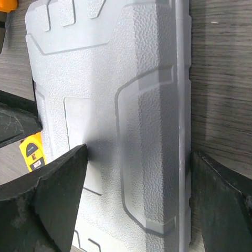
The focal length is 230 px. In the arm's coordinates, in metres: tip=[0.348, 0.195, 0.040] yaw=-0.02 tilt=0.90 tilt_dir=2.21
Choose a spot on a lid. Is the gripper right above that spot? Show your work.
Lid: at (118, 78)
Spot straight below the gripper: (138, 152)
Gap right in the image ≈ 0.005 m, after correcting for the viewing angle (in raw pixels, the point is left of the landing spot)
Gap up in the image ≈ 0.048 m
Image right, in the arm's axes = (cos(yaw), sin(yaw)) = (cos(-0.02), sin(-0.02)) = (1.000, -0.020)
Image up, in the arm's axes = (-sin(yaw), cos(yaw)) = (0.020, 1.000)
Move = gap right × image right + gap up × image up = 0.005 × (1.000, -0.020) + 0.048 × (0.020, 1.000) = (0.006, 0.048) m
New position = tip + move = (0.348, 0.195) + (0.006, 0.048) = (0.354, 0.243) m
Length of the move = √(0.006² + 0.048²) = 0.048 m
Lined up (within 0.02 m)? 0.048 ≥ 0.02, so no
